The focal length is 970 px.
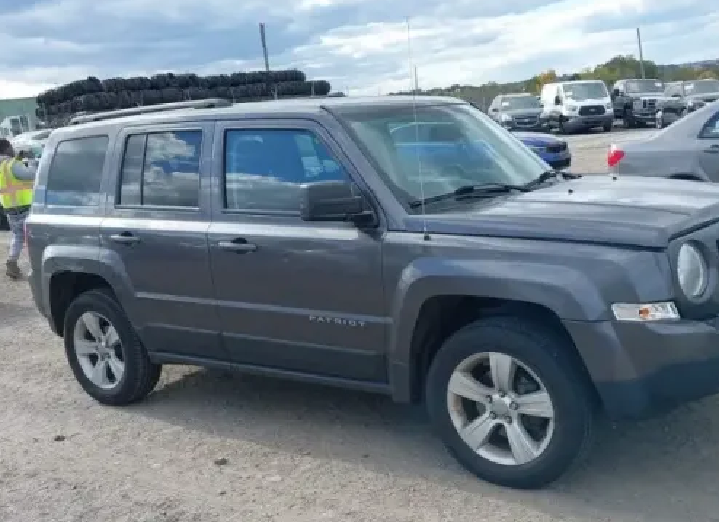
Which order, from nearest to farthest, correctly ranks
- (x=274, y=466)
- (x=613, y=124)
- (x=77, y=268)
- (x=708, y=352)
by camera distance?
(x=708, y=352), (x=274, y=466), (x=77, y=268), (x=613, y=124)

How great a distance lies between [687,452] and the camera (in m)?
4.67

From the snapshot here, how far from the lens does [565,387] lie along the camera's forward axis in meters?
4.18

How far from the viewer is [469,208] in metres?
4.71

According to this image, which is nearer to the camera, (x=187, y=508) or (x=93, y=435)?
(x=187, y=508)

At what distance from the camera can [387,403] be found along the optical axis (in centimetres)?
582

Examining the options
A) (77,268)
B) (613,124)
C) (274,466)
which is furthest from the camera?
(613,124)

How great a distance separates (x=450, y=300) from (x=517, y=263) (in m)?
0.47

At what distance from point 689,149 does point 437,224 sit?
6229 millimetres

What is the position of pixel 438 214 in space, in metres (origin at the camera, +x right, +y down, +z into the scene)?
(0.38, -0.22, 4.63)

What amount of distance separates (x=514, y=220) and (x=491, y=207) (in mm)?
320

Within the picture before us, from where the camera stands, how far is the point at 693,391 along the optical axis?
4128 mm

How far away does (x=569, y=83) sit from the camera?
31.9m

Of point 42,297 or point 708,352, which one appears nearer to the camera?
point 708,352

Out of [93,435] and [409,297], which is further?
[93,435]

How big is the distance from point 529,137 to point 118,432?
455 inches

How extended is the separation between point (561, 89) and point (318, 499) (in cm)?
2900

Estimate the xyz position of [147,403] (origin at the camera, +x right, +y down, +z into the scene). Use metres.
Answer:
(-1.39, 0.93, 6.27)

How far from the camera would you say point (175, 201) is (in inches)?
220

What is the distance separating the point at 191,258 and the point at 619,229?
244 cm

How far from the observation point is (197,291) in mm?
5489

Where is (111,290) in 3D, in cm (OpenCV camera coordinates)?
(-159, 19, 614)

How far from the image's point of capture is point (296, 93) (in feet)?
81.2
